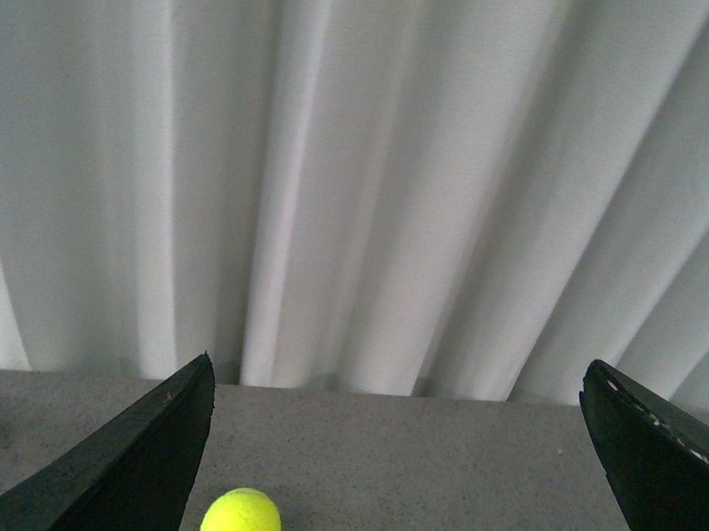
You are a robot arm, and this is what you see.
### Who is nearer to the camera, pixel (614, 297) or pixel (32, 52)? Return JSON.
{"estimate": "pixel (32, 52)"}

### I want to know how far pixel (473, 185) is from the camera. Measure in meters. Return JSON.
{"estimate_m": 0.486}

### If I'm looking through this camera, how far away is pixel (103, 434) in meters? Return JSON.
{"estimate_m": 0.073}

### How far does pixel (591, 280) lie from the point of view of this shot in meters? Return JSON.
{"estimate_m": 0.583}

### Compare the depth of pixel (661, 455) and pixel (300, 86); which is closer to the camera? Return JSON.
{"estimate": "pixel (661, 455)"}

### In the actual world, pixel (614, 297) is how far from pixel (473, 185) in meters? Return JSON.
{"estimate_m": 0.271}

